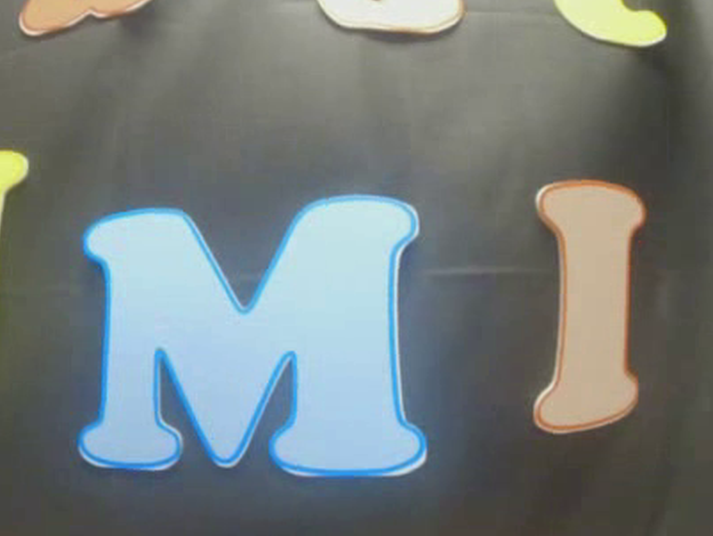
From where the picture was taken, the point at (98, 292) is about 57.5 cm away.
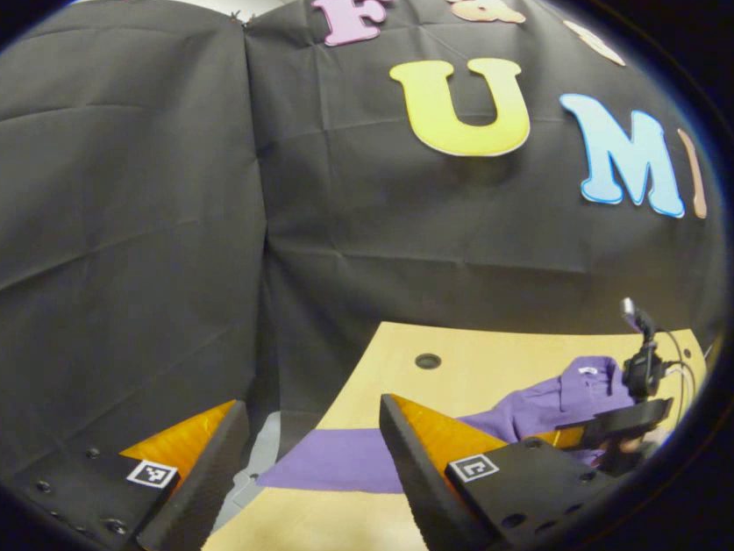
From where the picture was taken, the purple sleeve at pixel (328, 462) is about 53.7 cm away.
